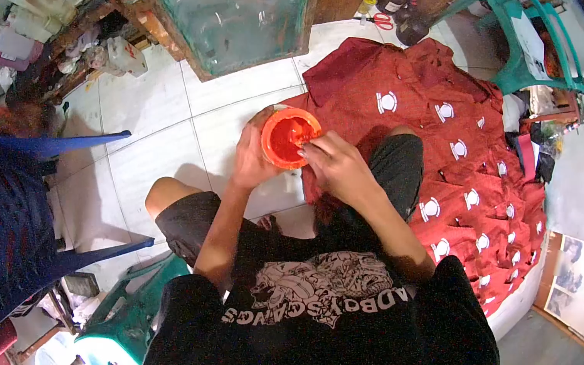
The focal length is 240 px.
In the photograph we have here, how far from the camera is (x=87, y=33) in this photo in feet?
1.558

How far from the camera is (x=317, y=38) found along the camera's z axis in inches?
30.07

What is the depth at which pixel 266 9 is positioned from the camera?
0.493 metres

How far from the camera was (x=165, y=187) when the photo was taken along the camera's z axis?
467 millimetres

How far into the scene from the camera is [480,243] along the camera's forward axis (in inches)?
27.68

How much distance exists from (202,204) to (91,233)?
0.695m

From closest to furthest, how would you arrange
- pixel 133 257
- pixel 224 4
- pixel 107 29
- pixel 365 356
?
pixel 365 356, pixel 224 4, pixel 107 29, pixel 133 257

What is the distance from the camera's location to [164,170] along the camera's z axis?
29.14 inches

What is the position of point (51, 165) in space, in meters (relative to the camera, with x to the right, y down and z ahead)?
(-1.103, -0.102, 0.663)

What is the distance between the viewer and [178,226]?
46.0 centimetres

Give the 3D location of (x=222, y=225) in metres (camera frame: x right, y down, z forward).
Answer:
(-0.132, 0.081, 0.432)

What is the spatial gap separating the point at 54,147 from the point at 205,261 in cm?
101.2

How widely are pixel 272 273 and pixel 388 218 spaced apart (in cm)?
20.9

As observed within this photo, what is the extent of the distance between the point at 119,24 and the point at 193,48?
365 mm

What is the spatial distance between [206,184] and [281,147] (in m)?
0.421

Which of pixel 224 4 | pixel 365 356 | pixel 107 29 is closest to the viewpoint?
pixel 365 356

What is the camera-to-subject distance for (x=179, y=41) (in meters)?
0.491

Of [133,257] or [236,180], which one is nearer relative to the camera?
[236,180]

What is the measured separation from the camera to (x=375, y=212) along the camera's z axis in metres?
0.356

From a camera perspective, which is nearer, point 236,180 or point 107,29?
point 236,180

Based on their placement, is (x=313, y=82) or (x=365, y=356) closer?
(x=365, y=356)

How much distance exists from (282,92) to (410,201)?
52.7 centimetres

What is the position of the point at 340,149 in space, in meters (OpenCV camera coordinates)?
(0.073, -0.049, 0.346)
